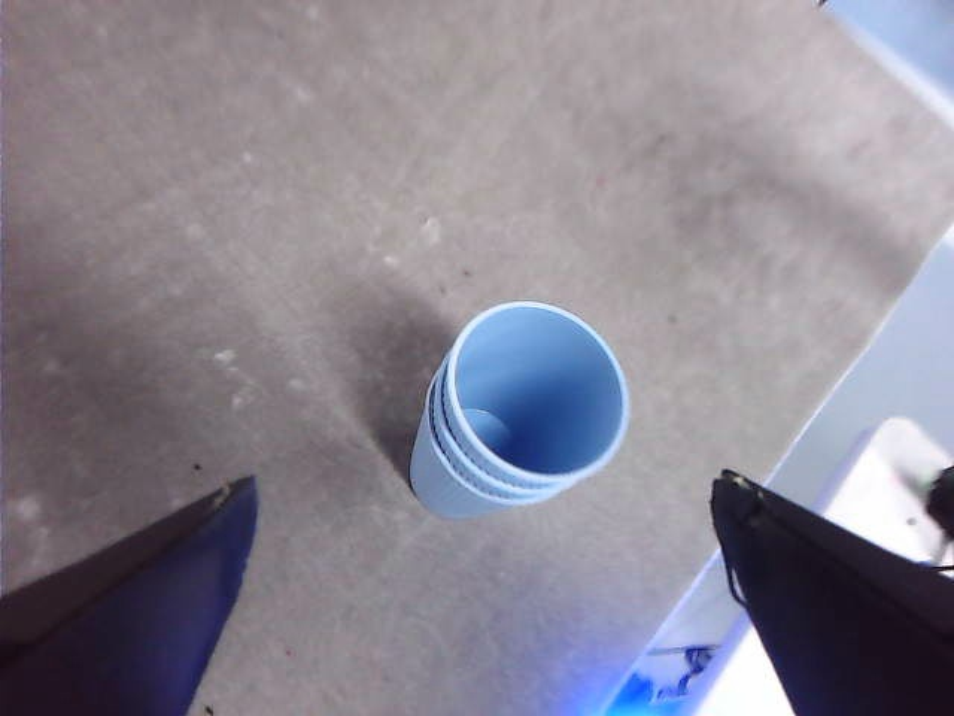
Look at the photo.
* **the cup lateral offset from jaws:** 2.1 centimeters to the right
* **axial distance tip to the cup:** 23.0 centimeters
